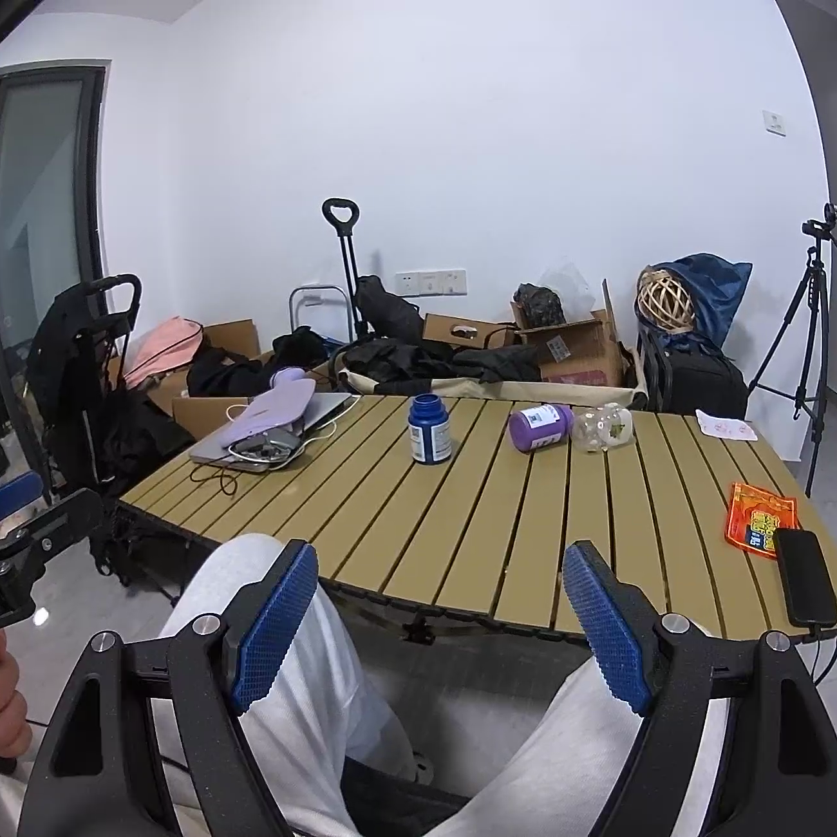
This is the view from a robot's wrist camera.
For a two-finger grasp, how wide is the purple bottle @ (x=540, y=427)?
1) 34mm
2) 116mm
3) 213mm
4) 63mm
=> 4)
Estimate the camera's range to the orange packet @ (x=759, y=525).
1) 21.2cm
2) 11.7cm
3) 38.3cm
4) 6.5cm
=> 3)
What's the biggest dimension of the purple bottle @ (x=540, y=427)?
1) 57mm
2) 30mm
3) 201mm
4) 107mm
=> 4)
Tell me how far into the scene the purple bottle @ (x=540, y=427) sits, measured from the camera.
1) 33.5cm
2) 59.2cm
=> 2)
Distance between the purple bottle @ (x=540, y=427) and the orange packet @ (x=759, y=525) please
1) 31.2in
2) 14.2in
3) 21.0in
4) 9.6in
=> 2)
